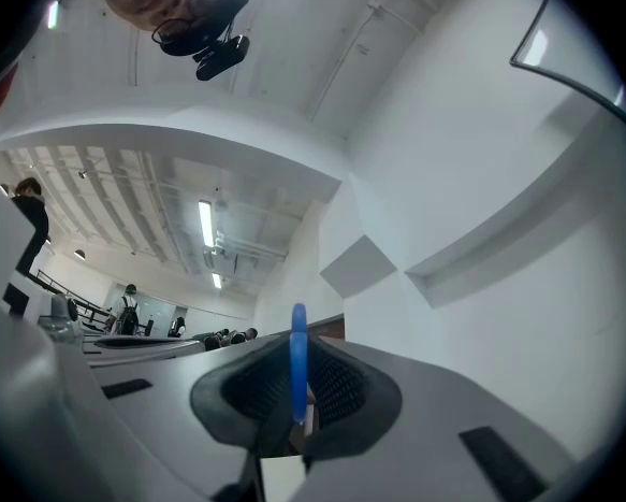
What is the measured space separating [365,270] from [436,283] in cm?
32.0

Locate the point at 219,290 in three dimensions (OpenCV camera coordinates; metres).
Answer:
(-3.266, 1.388, 5.072)

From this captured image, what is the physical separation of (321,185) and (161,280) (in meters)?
6.367

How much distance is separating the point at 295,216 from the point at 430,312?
7.393 feet

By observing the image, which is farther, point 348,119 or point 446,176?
point 348,119

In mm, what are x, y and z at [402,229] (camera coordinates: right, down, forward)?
(396, -97, 672)

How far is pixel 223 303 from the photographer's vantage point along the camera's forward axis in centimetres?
495.2

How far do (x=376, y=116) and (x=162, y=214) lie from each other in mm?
4090

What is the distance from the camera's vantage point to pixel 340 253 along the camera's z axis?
0.771 m

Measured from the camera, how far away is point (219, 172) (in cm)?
203.2

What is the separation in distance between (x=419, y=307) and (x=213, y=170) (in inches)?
108.43

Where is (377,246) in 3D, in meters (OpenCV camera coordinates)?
(0.260, -0.018, 0.632)

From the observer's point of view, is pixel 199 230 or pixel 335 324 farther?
pixel 199 230

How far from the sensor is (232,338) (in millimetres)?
2396

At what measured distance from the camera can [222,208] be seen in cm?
212.4

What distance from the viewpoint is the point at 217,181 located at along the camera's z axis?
2.144m

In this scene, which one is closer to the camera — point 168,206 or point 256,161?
point 256,161

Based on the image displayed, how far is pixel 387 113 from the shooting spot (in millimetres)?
955

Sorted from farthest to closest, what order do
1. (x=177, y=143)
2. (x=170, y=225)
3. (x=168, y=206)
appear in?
(x=170, y=225) → (x=168, y=206) → (x=177, y=143)

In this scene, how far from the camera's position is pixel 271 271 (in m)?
4.041

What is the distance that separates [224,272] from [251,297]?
2.320 m

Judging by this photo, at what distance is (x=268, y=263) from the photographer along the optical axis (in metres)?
3.767

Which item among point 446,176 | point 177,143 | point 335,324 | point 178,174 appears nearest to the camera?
point 446,176
